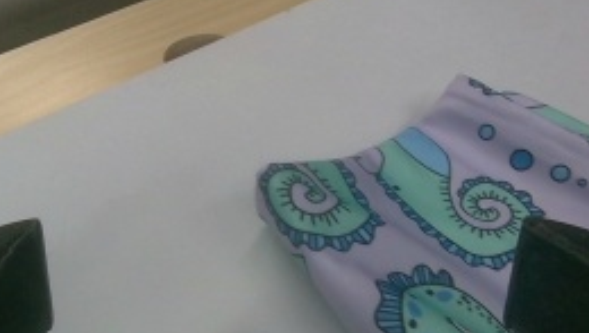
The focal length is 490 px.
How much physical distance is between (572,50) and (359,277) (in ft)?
0.701

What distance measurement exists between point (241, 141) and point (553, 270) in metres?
0.144

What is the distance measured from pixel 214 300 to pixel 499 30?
227 mm

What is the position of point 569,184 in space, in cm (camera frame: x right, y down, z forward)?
(9.4, 0.7, 18.4)

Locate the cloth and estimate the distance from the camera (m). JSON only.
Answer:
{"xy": [451, 309], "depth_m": 0.139}

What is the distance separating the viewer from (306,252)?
0.141 metres

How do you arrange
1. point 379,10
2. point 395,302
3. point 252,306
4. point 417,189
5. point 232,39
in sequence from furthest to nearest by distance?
point 379,10 → point 232,39 → point 417,189 → point 252,306 → point 395,302

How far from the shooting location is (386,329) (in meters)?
0.128

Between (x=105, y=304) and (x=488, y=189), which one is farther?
(x=488, y=189)

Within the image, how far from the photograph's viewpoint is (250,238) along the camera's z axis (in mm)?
174

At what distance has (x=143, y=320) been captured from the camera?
0.147 meters

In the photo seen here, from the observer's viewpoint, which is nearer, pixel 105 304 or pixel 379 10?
pixel 105 304

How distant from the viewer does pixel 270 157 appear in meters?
0.206

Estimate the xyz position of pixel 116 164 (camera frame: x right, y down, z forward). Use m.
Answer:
(-0.073, -0.001, 0.195)

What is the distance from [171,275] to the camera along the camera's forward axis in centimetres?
16.0

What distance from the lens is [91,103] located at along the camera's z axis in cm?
22.2

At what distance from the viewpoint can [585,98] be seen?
25.3cm

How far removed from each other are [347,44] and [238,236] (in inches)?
5.58
